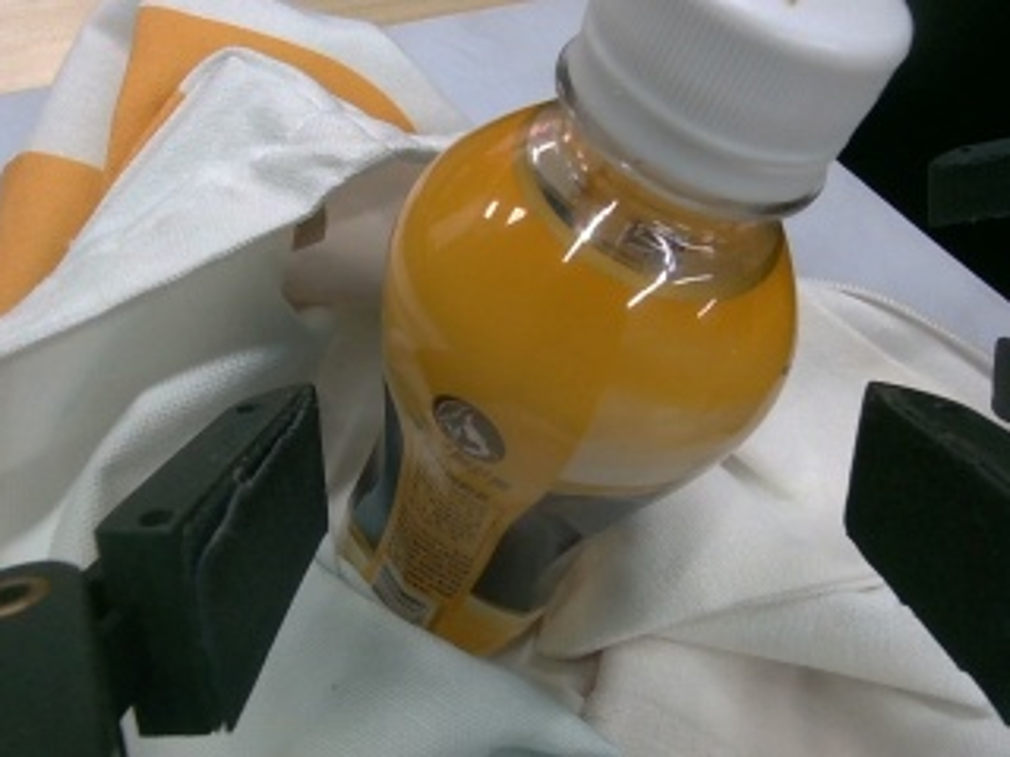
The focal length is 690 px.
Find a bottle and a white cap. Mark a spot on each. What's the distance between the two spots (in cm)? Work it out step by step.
Bottle: at (588, 291), depth: about 7.6 cm
White cap: at (724, 86), depth: about 6.0 cm
Gap in the image plane: about 1.9 cm
Depth gap = 7.6 - 6.0 = 1.6 cm
Distance = sqrt(gap in the image plane^2 + depth gap^2) = sqrt(1.9^2 + 1.6^2) = 2.5 cm
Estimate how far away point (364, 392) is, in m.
0.202
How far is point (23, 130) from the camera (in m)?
0.237
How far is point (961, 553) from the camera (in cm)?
7.4
